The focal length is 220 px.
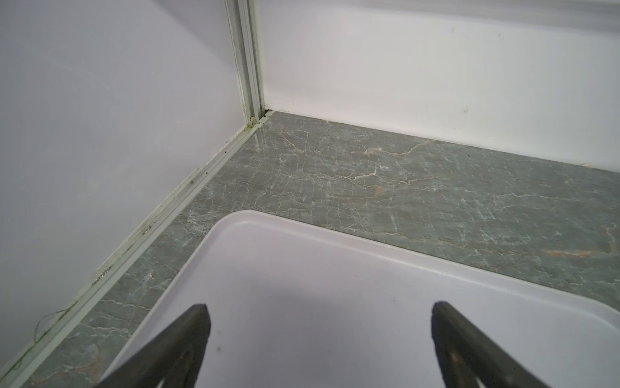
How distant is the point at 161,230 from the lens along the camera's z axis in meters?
0.25

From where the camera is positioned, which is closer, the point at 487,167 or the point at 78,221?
the point at 78,221

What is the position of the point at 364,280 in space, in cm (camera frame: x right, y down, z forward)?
(5.1, 7.4, 20.6)

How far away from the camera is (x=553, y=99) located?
33.1 centimetres

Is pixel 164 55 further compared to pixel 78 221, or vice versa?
pixel 164 55

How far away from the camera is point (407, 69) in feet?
1.21

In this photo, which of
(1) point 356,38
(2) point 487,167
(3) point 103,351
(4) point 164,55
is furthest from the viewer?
(1) point 356,38

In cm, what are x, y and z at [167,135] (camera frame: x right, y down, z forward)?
(-19.0, -7.4, 30.4)

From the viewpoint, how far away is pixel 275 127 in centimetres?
40.7

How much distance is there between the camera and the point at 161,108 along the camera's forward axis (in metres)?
0.29

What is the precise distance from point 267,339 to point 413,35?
0.42 m

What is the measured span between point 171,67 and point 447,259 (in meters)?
0.39

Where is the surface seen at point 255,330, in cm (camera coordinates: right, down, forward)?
(-4.2, 9.9, 17.8)

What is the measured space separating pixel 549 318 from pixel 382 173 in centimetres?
21.0

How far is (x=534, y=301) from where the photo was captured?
195mm

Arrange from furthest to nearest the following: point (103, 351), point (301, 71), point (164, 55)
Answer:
point (301, 71) → point (164, 55) → point (103, 351)

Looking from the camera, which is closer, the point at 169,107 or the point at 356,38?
the point at 169,107

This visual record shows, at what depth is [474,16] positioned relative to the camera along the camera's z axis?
30.8 cm

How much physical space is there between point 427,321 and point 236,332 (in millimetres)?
148

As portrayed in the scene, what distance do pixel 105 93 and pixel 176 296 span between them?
0.20 meters

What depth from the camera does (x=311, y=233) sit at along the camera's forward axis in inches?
9.50

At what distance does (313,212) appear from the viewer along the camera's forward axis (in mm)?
269

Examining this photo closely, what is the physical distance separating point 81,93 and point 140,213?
0.436 feet
